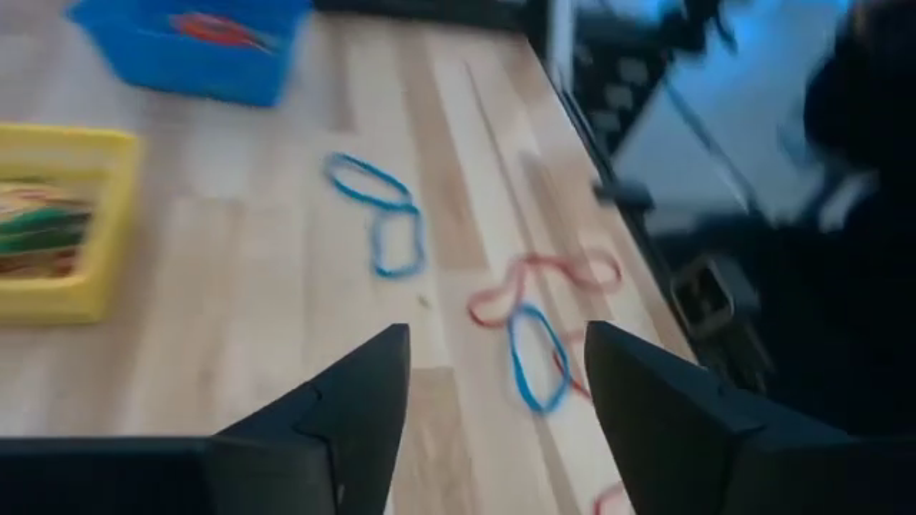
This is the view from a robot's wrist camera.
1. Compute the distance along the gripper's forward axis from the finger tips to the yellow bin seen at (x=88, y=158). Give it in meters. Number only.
0.187
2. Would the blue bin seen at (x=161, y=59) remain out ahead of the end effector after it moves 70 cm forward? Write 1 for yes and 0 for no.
0
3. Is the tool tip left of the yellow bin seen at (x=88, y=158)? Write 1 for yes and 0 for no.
0
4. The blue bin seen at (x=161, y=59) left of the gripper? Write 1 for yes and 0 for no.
1
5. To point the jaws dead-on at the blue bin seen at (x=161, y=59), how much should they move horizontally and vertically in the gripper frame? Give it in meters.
0.248 to the left and 0.082 up
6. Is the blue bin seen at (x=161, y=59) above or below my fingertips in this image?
above
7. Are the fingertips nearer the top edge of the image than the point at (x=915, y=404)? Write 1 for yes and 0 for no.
1
